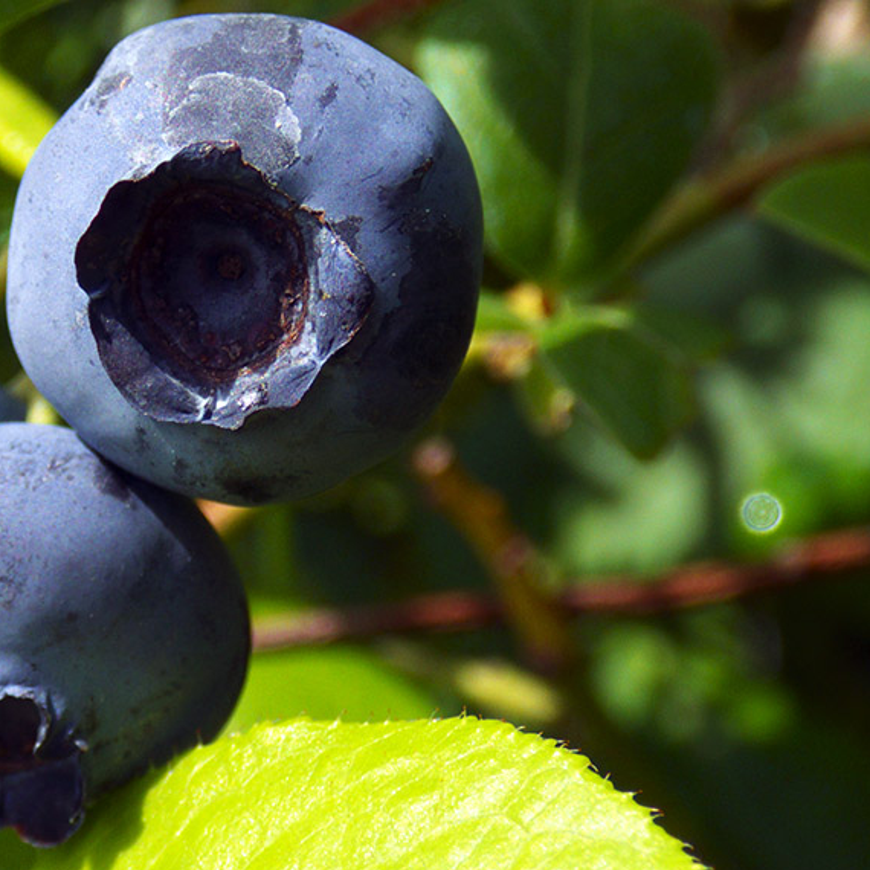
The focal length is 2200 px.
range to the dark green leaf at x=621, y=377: 7.9 cm
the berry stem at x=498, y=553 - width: 0.2 cm
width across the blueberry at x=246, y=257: 1.5 cm
